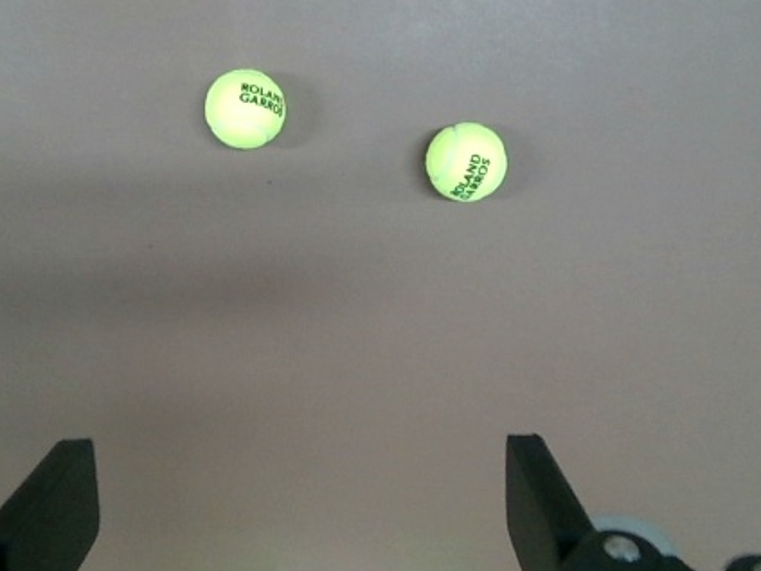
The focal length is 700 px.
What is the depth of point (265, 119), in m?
0.58
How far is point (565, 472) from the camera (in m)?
0.69
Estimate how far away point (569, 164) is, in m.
0.64
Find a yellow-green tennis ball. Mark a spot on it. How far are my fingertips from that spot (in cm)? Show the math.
Where the fingertips would meet: at (301, 449), depth ≈ 16.4 cm
Yellow-green tennis ball: at (465, 161), depth ≈ 57.9 cm
Ahead = object depth - fingertip depth = 57.9 - 16.4 = 41.5 cm
Right of the fingertips ≈ 10.8 cm
Down from the fingertips ≈ -8.8 cm
Straight-line distance = sqrt(ahead^2 + right^2 + down^2) = sqrt(41.5^2 + 10.8^2 + (-8.8)^2) = 43.8 cm
